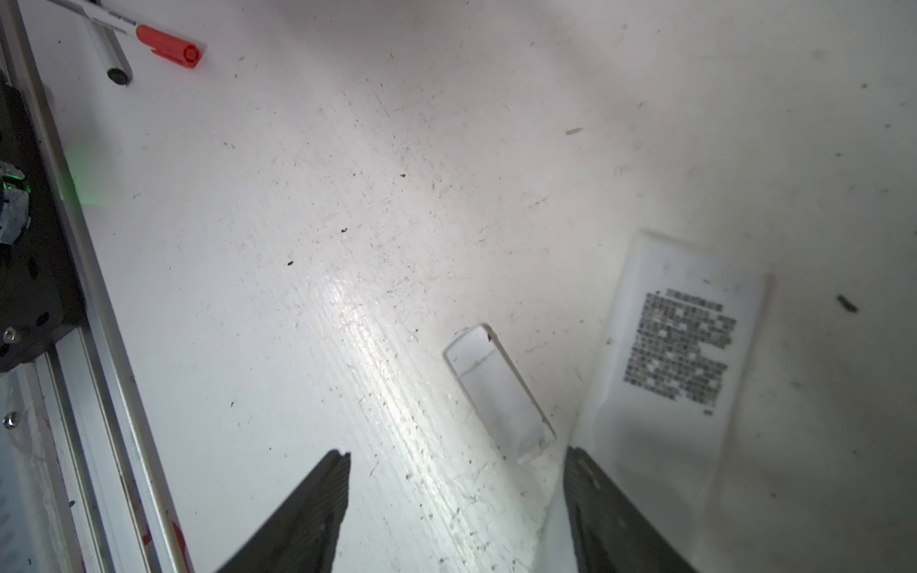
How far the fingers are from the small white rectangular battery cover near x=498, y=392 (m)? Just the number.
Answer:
0.060
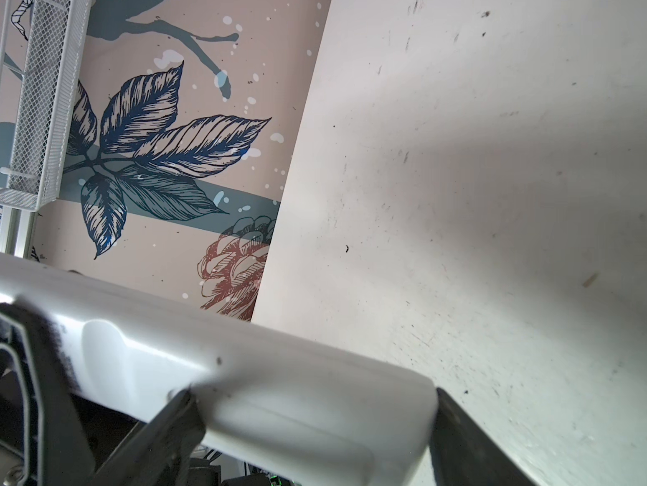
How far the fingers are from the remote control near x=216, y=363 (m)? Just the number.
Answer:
0.033
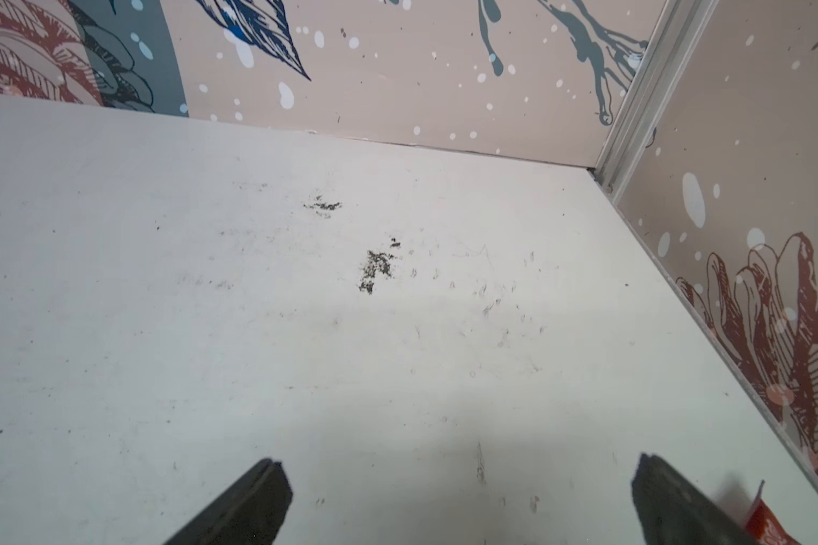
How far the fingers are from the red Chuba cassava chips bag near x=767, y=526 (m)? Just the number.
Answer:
0.202
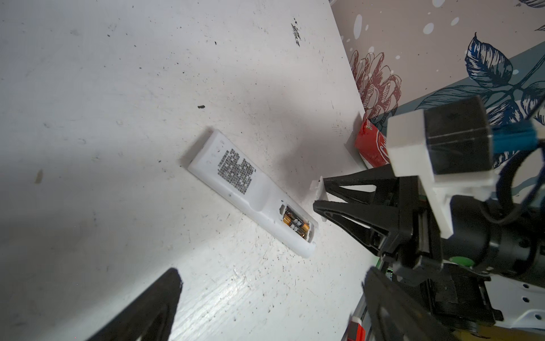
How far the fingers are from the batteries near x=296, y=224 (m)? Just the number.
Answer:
0.144
